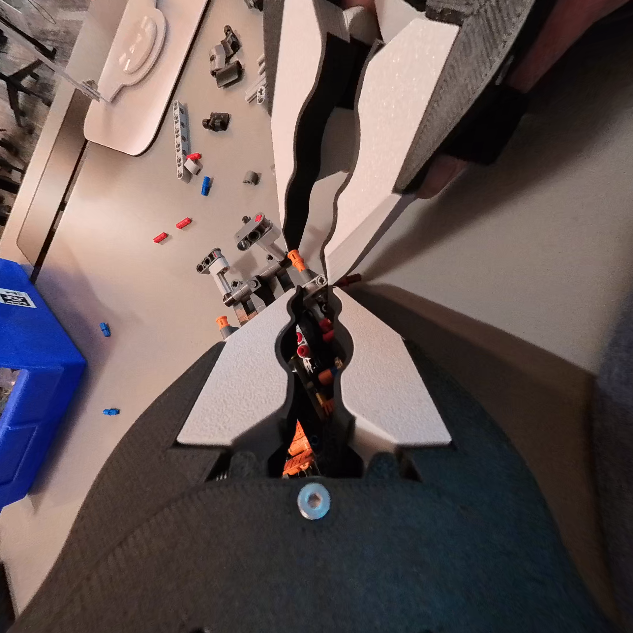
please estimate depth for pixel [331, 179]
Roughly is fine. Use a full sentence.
Pixel [331, 179] appears at a camera distance of 18 cm.
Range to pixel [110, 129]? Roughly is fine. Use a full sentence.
The camera is separated from pixel [110, 129] by 32 cm.
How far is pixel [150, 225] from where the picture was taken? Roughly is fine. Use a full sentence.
The distance between the lens and pixel [150, 225] is 27 cm.
